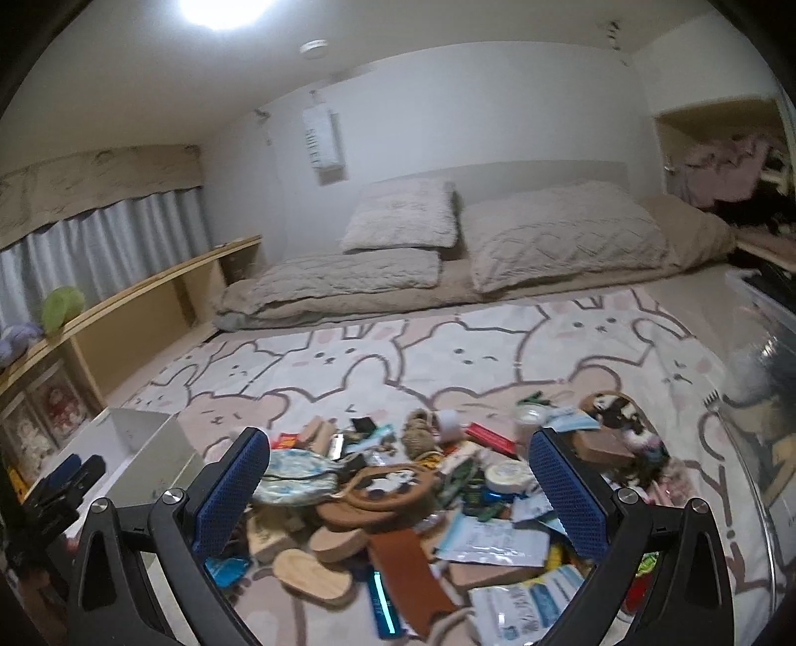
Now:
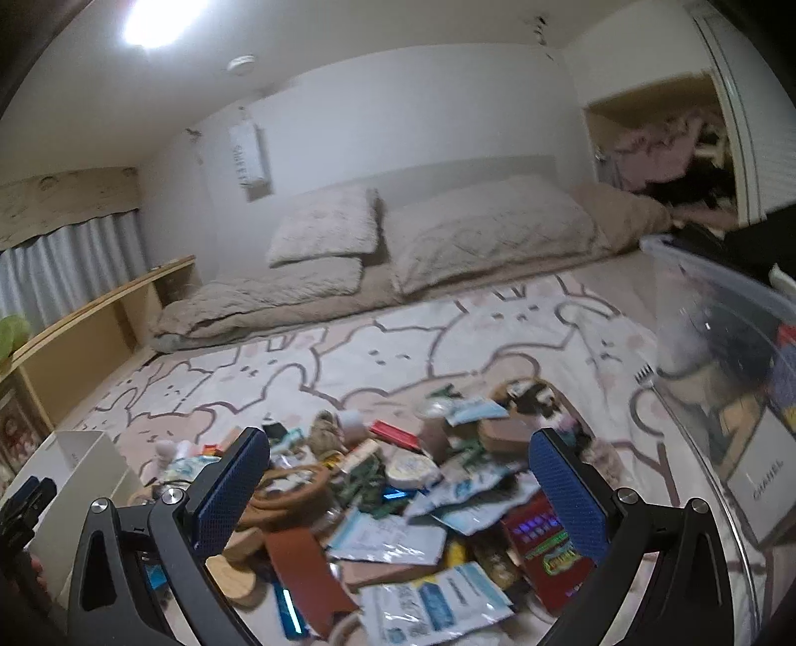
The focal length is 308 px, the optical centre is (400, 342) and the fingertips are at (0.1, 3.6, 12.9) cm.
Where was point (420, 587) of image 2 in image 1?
[530, 587]
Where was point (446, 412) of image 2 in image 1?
[541, 419]
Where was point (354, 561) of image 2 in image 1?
[465, 563]
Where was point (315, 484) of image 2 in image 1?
[422, 486]
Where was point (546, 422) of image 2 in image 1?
[634, 438]
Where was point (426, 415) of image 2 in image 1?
[523, 422]
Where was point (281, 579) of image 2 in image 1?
[380, 580]
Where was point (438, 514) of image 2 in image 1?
[544, 519]
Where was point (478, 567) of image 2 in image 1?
[574, 569]
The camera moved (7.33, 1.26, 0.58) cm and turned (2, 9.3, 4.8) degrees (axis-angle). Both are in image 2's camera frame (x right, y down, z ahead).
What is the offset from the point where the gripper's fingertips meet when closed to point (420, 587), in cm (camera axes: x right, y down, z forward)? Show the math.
Match in image 1: (530, 587)
Lens distortion: too large to triangulate
Depth by eye: about 16.5 cm
Right of the camera: about 1.4 cm
Down from the camera: about 17.1 cm
From the fingertips = (right, down, depth) - fingertips = (1.4, 17.1, 16.5) - (0.1, 3.6, 12.9) = (1.3, 13.5, 3.6) cm
Between the fingers? no
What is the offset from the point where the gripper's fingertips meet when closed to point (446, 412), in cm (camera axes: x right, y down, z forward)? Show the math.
Match in image 1: (541, 419)
Lens distortion: too large to triangulate
Depth by eye: about 37.1 cm
Right of the camera: about 5.7 cm
Down from the camera: about 8.6 cm
From the fingertips = (right, down, depth) - fingertips = (5.7, 8.6, 37.1) - (0.1, 3.6, 12.9) = (5.6, 5.0, 24.2) cm
Between the fingers? no
